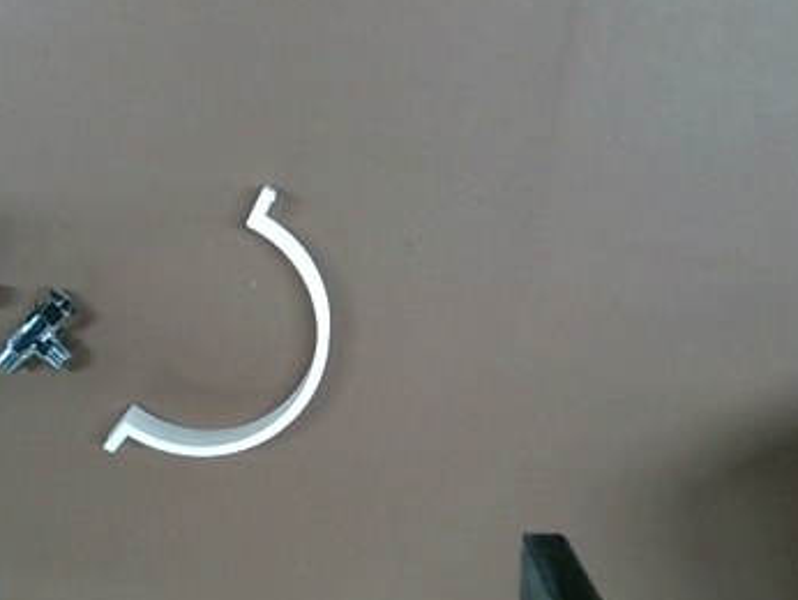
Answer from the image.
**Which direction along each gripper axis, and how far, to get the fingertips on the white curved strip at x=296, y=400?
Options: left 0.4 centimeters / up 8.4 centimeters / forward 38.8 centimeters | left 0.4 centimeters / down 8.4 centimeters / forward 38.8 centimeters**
left 0.4 centimeters / down 8.4 centimeters / forward 38.8 centimeters

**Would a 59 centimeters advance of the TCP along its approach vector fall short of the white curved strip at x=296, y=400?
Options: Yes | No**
No

